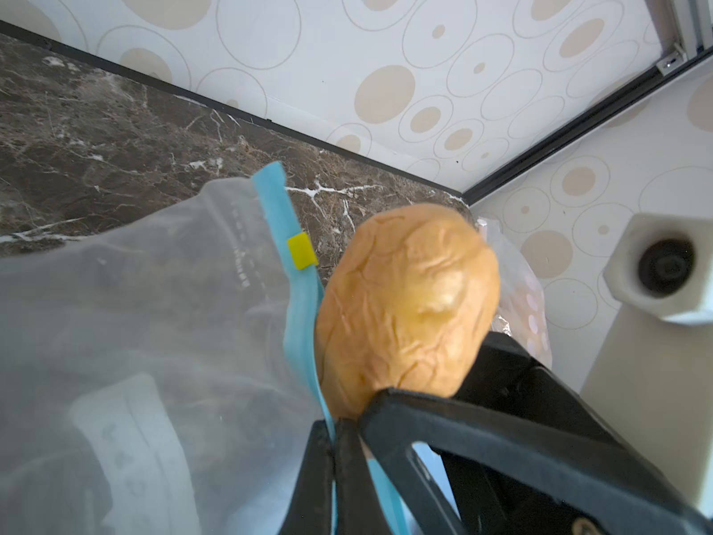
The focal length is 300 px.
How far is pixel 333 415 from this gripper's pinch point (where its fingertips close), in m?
0.006

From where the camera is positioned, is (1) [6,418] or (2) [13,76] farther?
(2) [13,76]

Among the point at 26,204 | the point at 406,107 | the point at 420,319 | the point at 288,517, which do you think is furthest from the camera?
the point at 406,107

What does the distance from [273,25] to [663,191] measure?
72.8cm

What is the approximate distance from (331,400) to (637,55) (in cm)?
79.1

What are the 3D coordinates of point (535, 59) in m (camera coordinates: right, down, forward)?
(0.298, -0.326, 0.528)

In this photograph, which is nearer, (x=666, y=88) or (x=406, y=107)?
(x=406, y=107)

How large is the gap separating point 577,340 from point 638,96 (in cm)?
46.5

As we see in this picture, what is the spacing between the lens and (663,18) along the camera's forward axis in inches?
19.98

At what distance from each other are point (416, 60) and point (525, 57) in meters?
0.193

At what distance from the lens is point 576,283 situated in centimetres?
69.4

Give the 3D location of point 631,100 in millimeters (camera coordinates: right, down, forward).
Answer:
(532, -304, 629)

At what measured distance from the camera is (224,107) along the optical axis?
1.377 ft

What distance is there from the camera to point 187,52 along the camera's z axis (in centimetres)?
36.6

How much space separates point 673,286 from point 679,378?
28mm

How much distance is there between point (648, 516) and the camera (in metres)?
0.079

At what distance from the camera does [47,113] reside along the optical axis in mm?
263

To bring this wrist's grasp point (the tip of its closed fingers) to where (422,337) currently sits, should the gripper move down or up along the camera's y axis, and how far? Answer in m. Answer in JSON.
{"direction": "up", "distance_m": 0.032}

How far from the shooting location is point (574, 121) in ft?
2.260

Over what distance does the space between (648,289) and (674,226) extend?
2.1cm

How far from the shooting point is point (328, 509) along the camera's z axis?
64mm

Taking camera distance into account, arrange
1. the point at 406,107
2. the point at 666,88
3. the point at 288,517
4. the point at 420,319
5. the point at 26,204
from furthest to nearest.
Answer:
1. the point at 666,88
2. the point at 406,107
3. the point at 26,204
4. the point at 420,319
5. the point at 288,517

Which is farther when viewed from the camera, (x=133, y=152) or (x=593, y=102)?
(x=593, y=102)

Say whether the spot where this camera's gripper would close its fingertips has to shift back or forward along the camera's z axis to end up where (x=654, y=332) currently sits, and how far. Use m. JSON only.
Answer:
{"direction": "forward", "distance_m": 0.021}

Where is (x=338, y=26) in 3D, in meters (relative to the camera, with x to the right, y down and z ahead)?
(-0.025, -0.299, 0.394)

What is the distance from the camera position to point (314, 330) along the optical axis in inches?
4.10

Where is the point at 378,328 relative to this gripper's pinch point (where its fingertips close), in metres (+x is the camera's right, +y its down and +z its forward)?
(0.014, -0.034, -0.009)
